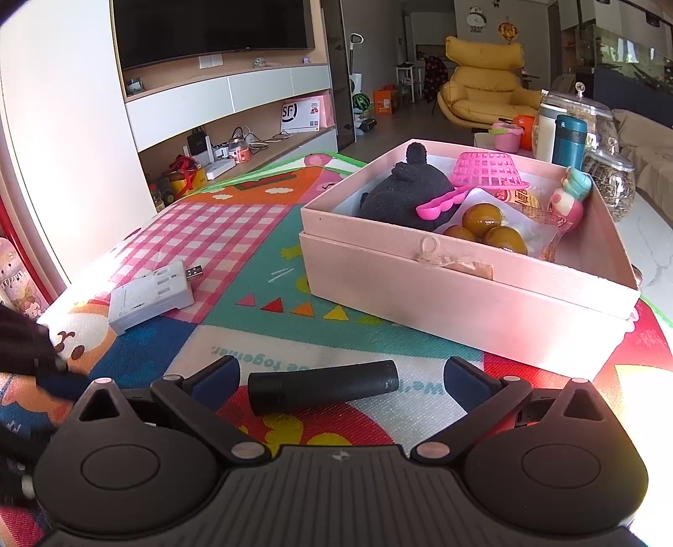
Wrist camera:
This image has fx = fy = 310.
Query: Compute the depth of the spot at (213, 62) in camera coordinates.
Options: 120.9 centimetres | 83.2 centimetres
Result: 120.9 centimetres
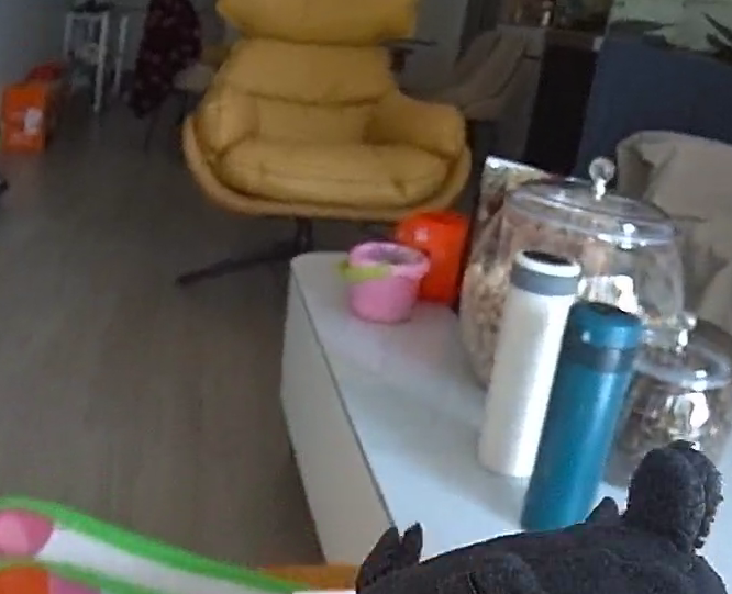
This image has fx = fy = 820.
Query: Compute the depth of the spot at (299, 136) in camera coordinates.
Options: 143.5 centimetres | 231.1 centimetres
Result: 231.1 centimetres
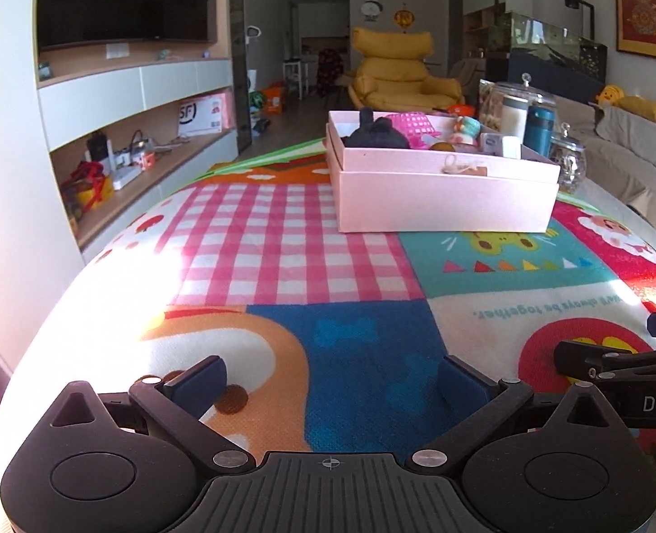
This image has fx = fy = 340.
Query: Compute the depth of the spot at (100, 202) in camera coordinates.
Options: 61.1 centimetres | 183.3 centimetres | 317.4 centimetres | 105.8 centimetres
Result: 105.8 centimetres
